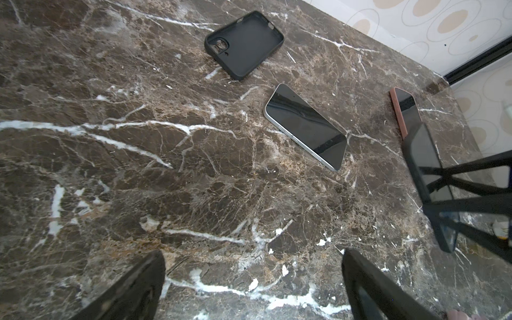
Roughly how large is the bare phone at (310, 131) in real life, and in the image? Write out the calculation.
True span: about 14.5 cm
Opposite edges: (271, 97), (342, 159)
Span in the image = sqrt((342 - 271)^2 + (159 - 97)^2) = 94 px
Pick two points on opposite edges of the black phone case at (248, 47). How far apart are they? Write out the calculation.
True span: about 7.9 cm
Opposite edges: (228, 24), (261, 62)
Span in the image = sqrt((261 - 228)^2 + (62 - 24)^2) = 50 px
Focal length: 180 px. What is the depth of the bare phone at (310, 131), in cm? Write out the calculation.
Depth = focal length * true span / span in the image = 180 * 14.5 / 94 = 27.8 cm
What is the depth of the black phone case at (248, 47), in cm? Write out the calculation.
Depth = focal length * true span / span in the image = 180 * 7.9 / 50 = 28.4 cm
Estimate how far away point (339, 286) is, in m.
0.220
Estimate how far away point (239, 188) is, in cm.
21.3
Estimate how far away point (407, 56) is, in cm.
58.0
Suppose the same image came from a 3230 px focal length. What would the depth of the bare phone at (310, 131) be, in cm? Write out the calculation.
Depth = focal length * true span / span in the image = 3230 * 14.5 / 94 = 498.2 cm
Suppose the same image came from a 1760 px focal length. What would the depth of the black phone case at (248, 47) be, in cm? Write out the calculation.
Depth = focal length * true span / span in the image = 1760 * 7.9 / 50 = 278.1 cm
